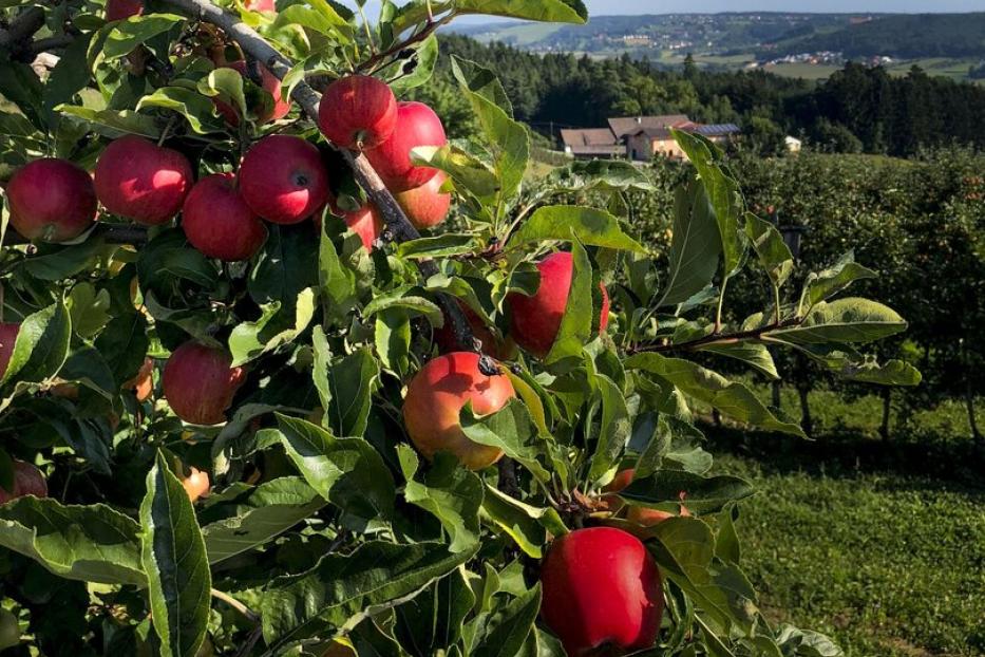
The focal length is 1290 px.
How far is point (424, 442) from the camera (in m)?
0.805
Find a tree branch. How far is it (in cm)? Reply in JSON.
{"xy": [716, 338], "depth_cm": 99.6}
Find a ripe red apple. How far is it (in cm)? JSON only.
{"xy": [448, 404], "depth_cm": 79.3}
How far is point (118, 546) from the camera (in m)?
0.711
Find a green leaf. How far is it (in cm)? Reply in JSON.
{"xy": [352, 587], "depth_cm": 73.7}
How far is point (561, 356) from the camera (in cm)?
84.9
